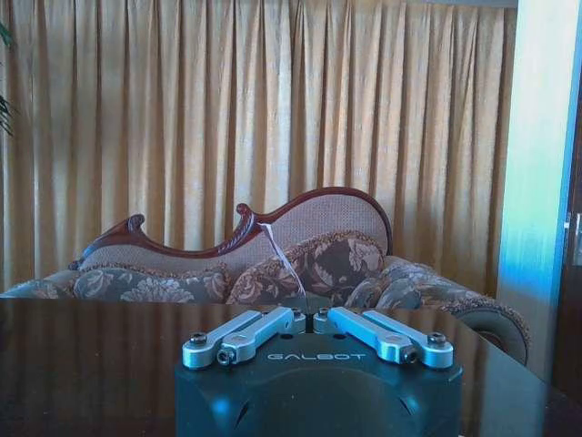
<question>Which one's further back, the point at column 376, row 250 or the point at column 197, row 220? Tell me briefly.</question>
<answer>The point at column 197, row 220 is the farther one.</answer>
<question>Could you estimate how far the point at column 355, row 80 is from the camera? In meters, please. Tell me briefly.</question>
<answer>Close to 2.45 meters.</answer>
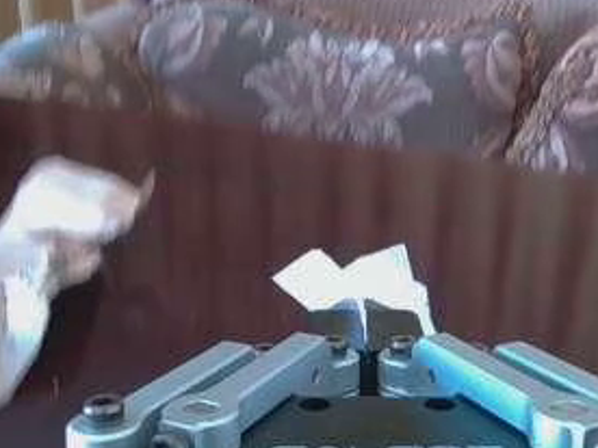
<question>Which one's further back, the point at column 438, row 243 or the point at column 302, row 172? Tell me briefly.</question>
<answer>The point at column 302, row 172 is the farther one.</answer>
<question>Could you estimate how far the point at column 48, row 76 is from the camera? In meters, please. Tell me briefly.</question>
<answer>Close to 1.39 meters.</answer>
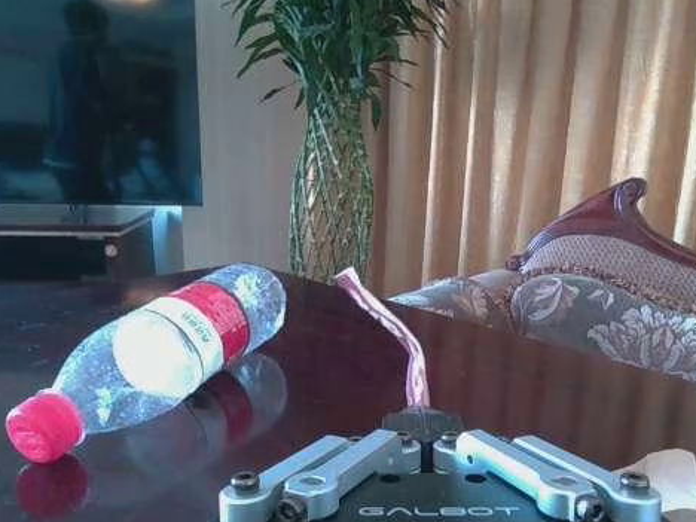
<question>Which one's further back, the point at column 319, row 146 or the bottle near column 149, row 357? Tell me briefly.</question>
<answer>The point at column 319, row 146 is the farther one.</answer>
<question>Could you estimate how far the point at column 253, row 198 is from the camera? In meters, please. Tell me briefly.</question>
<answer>Close to 2.90 meters.</answer>
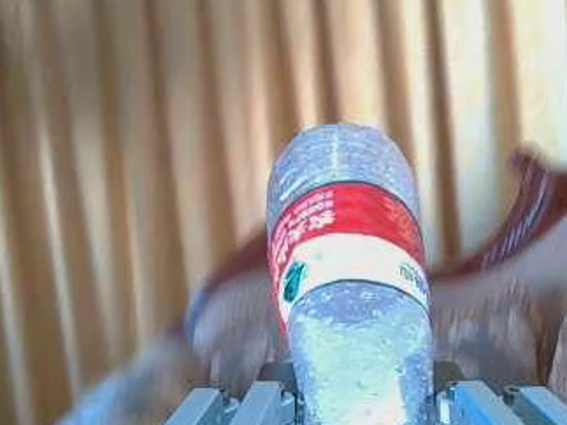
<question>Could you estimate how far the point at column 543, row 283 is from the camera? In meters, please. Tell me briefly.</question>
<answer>Close to 1.55 meters.</answer>
